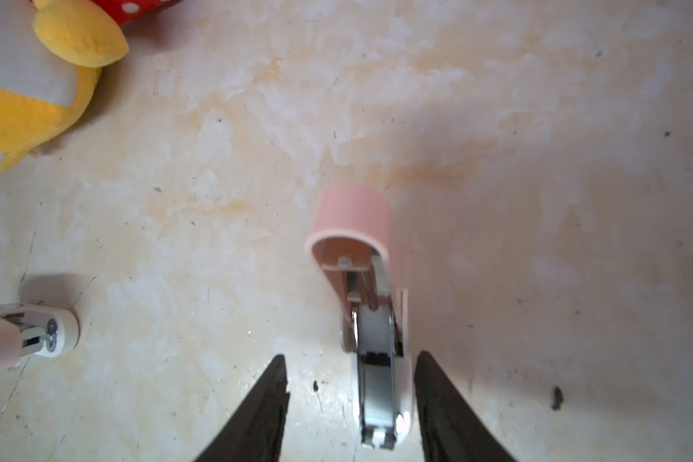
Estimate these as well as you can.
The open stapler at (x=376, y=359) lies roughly 1.8 centimeters from the fingertips.
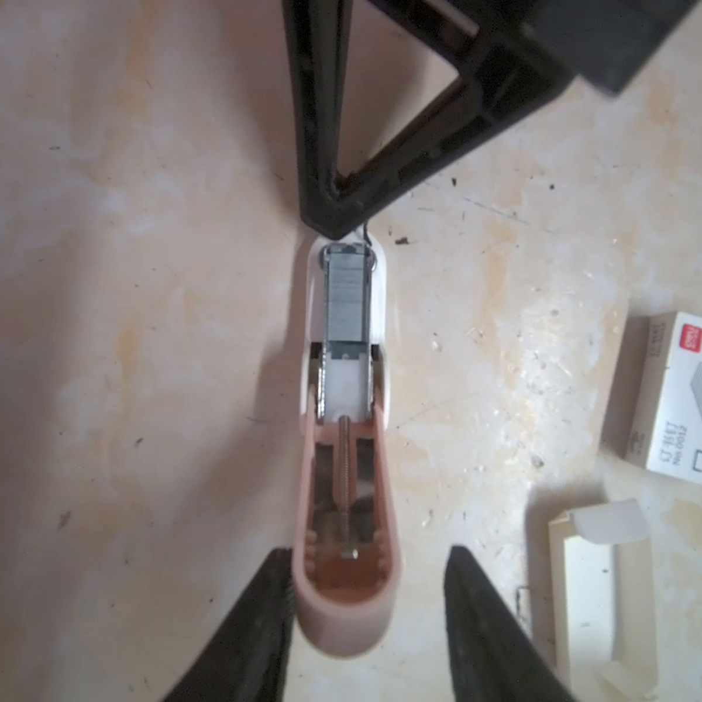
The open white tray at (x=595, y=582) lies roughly 11.0 centimeters from the fingertips.
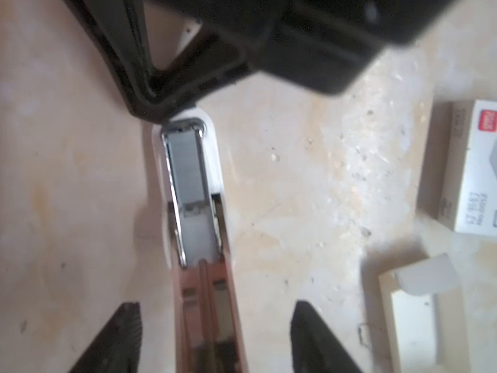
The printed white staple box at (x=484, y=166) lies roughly 13.0 centimeters from the fingertips.
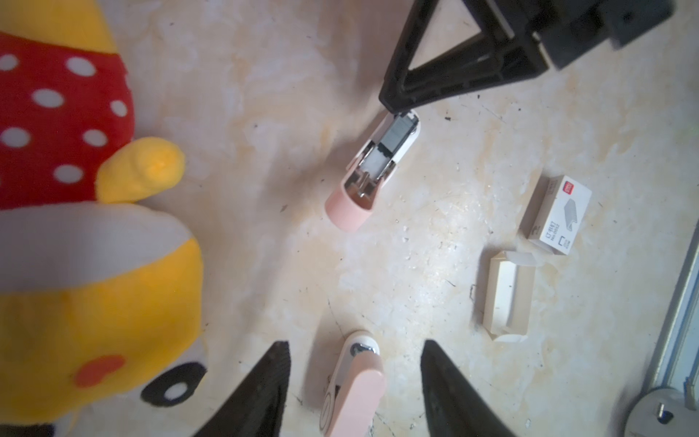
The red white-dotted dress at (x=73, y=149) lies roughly 15.4 centimeters from the fingertips.
